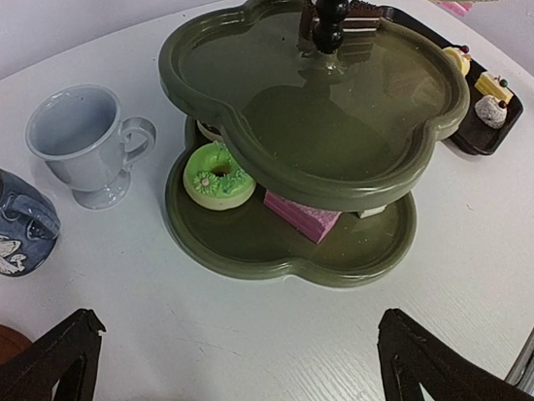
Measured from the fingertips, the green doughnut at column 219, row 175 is 8.9 in away.
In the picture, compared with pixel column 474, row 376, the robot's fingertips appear higher.
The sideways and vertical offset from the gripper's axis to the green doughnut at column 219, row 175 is 0.8 in left and 2.2 in down.
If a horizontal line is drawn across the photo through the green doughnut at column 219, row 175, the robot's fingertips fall below it.
